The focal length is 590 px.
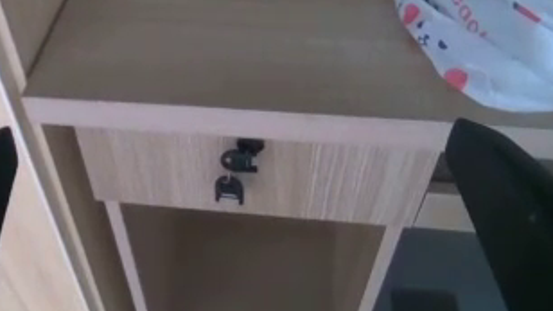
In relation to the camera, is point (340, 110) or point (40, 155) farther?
point (40, 155)

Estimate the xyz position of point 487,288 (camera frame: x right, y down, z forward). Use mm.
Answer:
(374, 243, 1139)

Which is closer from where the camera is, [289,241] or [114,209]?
[114,209]

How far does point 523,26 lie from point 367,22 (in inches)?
5.24

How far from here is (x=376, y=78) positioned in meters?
0.465

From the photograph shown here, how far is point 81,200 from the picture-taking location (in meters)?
0.574

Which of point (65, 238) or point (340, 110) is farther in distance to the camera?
point (65, 238)

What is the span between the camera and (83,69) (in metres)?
0.452

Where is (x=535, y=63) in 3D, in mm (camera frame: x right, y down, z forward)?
(159, -56, 400)

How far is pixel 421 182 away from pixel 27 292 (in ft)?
1.460

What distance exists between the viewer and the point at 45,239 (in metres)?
0.564

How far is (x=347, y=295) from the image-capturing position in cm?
82.0

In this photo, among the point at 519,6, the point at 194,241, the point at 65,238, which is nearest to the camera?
the point at 519,6

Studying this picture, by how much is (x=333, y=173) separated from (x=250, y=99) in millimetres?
104

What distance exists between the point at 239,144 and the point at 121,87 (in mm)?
103

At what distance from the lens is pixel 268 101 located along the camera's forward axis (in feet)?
1.447

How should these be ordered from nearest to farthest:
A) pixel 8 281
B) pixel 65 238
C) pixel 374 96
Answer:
1. pixel 374 96
2. pixel 65 238
3. pixel 8 281

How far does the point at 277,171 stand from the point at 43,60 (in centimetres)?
21.2

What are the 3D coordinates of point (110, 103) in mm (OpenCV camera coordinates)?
(-124, -39, 430)

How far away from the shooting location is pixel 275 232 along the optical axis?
1.021 m

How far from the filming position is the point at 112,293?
717 millimetres

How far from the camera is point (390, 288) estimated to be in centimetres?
111.3

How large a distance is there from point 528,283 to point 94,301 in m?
0.639
